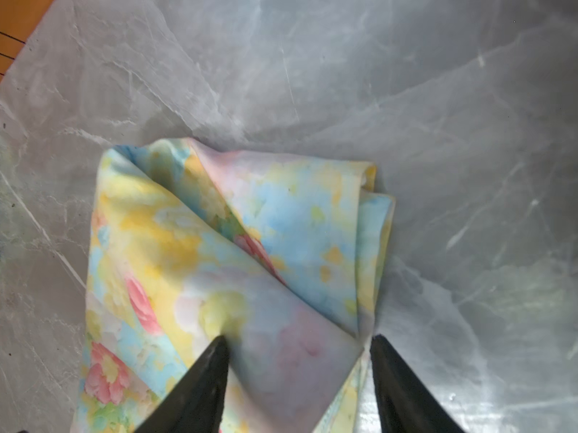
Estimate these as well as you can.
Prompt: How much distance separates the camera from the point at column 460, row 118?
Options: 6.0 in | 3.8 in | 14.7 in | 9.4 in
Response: 3.8 in

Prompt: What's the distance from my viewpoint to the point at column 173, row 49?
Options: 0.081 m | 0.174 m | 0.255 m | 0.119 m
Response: 0.174 m

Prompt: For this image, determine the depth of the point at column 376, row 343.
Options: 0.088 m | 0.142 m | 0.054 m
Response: 0.088 m

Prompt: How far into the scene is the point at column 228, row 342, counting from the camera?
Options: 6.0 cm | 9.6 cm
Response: 9.6 cm

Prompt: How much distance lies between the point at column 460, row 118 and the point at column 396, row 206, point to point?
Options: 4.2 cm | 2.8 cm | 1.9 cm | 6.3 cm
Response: 4.2 cm

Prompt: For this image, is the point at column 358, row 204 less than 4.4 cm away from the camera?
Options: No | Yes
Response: No

